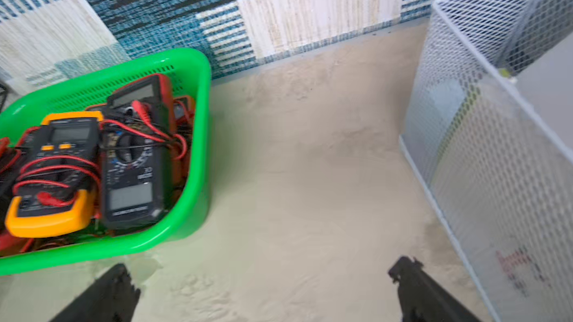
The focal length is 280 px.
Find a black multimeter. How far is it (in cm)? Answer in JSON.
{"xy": [136, 199], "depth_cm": 26.3}
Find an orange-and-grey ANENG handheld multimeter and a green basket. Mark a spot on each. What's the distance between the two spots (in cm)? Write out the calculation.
Orange-and-grey ANENG handheld multimeter: pixel (57, 182), depth ≈ 28.2 cm
Green basket: pixel (71, 95), depth ≈ 44.6 cm
Difference in the image plane ≈ 14.1 cm
Depth difference = 44.6 − 28.2 = 16.4 cm
Total distance = √(difference in the image plane² + depth difference²) = √(14.1² + 16.4²) = 21.6 cm
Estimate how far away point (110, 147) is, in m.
0.280
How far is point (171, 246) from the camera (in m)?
0.348
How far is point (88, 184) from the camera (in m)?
0.287
